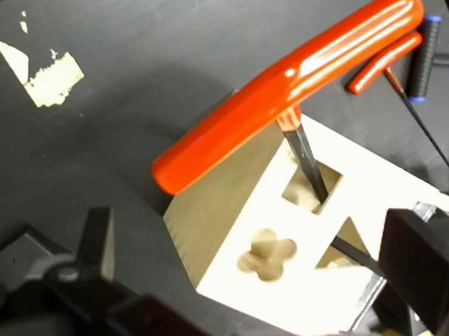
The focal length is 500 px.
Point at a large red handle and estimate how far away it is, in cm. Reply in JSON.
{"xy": [290, 90], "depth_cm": 20.2}
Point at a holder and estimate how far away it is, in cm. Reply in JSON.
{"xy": [290, 309], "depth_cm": 36.4}
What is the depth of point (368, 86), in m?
0.467
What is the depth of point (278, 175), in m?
0.332
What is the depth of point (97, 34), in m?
0.420
